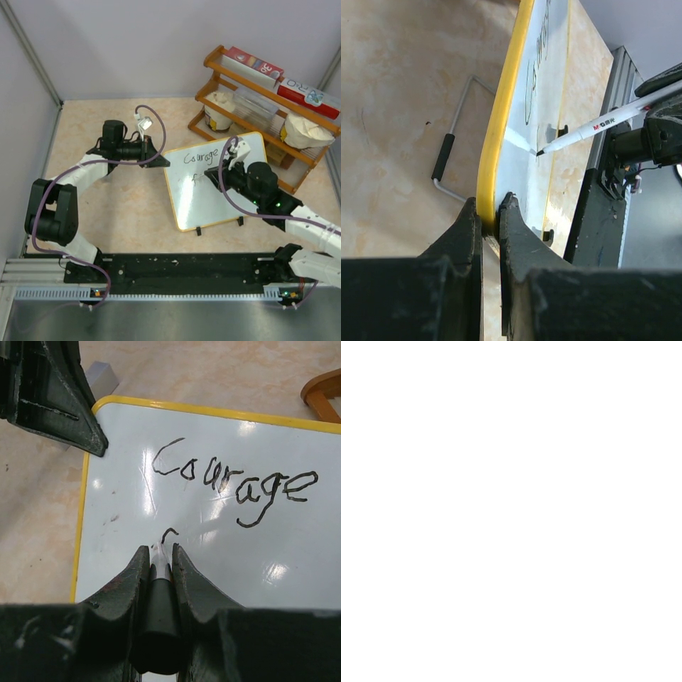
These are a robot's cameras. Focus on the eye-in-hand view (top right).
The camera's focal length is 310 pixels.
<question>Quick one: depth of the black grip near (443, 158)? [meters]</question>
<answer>Roughly 0.299 meters.</answer>
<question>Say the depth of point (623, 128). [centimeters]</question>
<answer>Roughly 62.4 centimeters.</answer>
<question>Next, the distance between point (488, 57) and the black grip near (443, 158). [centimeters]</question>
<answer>Roughly 15.6 centimeters.</answer>
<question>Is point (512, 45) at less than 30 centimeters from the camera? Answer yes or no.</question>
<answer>Yes.</answer>
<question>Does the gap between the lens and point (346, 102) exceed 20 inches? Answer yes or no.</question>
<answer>No.</answer>
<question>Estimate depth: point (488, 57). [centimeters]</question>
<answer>Roughly 37.7 centimeters.</answer>
